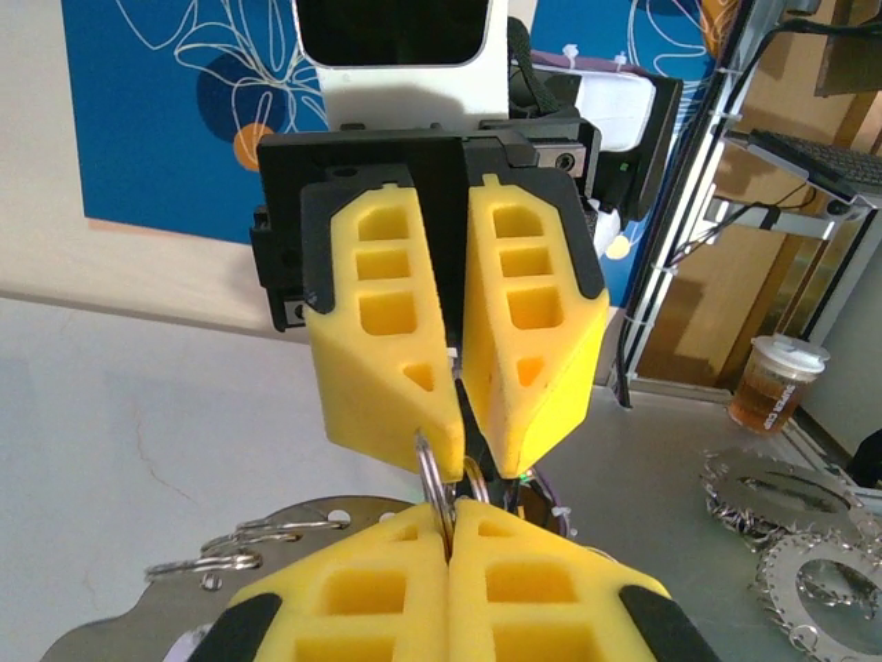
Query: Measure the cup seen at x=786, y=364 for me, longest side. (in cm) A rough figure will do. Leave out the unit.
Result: 14
